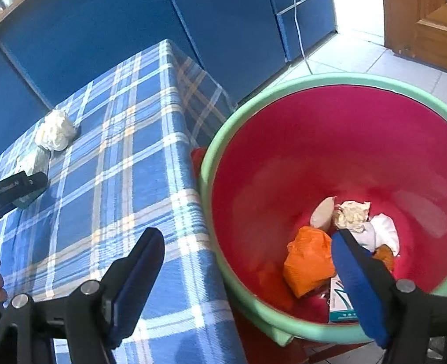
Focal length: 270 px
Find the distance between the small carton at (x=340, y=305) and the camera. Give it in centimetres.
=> 27.4 cm
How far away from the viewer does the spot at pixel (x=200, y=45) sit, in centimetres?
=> 80.6 cm
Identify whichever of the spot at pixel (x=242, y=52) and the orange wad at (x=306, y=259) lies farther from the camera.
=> the spot at pixel (x=242, y=52)
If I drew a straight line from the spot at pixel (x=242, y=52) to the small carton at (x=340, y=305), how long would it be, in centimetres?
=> 90.3 cm
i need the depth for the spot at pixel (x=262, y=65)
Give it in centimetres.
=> 101.8 cm
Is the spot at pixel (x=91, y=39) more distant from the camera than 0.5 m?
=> yes
